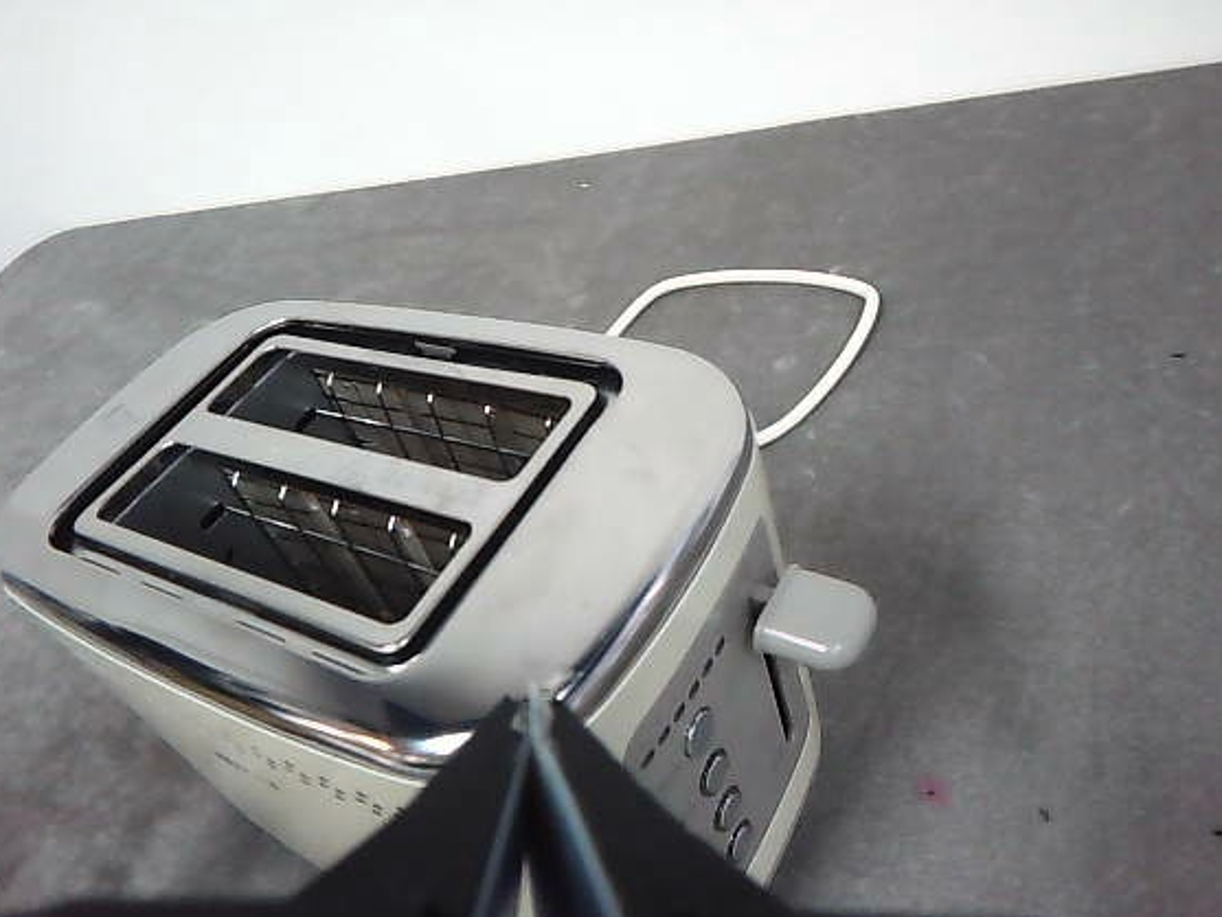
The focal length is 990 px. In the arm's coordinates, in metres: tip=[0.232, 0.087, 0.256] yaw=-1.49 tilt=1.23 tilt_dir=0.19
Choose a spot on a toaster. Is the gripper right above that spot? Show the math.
Toaster: pixel (352, 525)
Going straight down, the gripper lands: below the picture
Gap right in the picture ~ -0.087 m
Gap up in the picture ~ 0.149 m
Picture right, in the arm's axes = (cos(yaw), sin(yaw)) = (cos(-1.49), sin(-1.49)) = (0.081, -0.997)
Picture up, in the arm's axes = (-sin(yaw), cos(yaw)) = (0.997, 0.081)
Move = gap right * picture right + gap up * picture up = -0.087 * (0.081, -0.997) + 0.149 * (0.997, 0.081) = (0.142, 0.099) m
Target = tip + move = (0.232, 0.087) + (0.142, 0.099) = (0.374, 0.186) m
Distance to move = sqrt(0.142**2 + 0.099**2) = 0.173 m
Lined up (within 0.02 m)? 0.173 >= 0.02, so no
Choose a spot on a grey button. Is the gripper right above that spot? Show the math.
Grey button: pixel (703, 725)
Going straight down, the gripper lands: below the picture
Gap right in the picture ~ 0.010 m
Gap up in the picture ~ 0.081 m
Picture right, in the arm's axes = (cos(yaw), sin(yaw)) = (cos(-1.49), sin(-1.49)) = (0.081, -0.997)
Picture up, in the arm's axes = (-sin(yaw), cos(yaw)) = (0.997, 0.081)
Move = gap right * picture right + gap up * picture up = 0.010 * (0.081, -0.997) + 0.081 * (0.997, 0.081) = (0.082, -0.003) m
Target = tip + move = (0.232, 0.087) + (0.082, -0.003) = (0.314, 0.084) m
Distance to move = sqrt(0.082**2 + (-0.003)**2) = 0.082 m
Lined up (within 0.02 m)? 0.082 >= 0.02, so no
